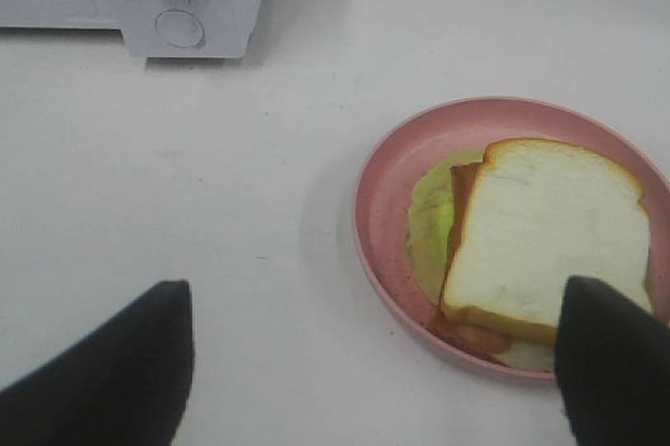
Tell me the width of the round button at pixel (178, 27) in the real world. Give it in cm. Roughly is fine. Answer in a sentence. Measured across, the round button at pixel (178, 27) comes to 4 centimeters.
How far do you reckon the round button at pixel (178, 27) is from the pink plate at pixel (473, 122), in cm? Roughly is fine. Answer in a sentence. Going straight from the round button at pixel (178, 27) to the pink plate at pixel (473, 122) covers 24 centimeters.
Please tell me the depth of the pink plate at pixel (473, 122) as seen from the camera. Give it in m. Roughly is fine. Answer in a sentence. The pink plate at pixel (473, 122) sits 0.47 meters from the camera.
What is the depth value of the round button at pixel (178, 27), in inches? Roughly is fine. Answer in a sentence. The round button at pixel (178, 27) lies at roughly 19 inches from the camera.
